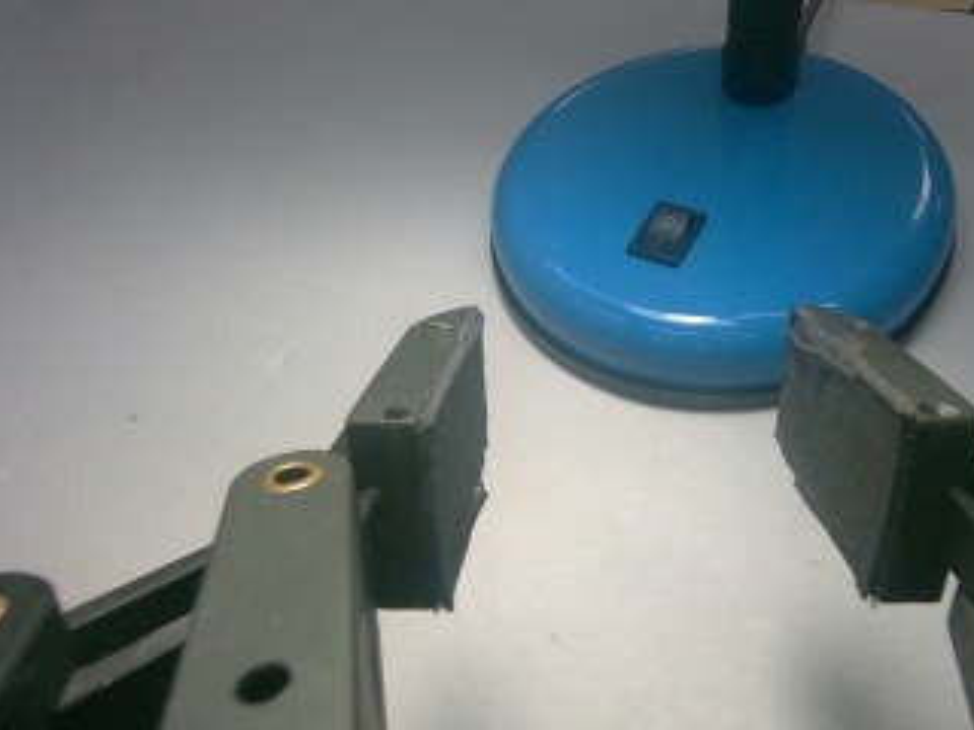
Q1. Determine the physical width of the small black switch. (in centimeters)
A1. 1.4

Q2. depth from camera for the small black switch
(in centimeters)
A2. 18.4

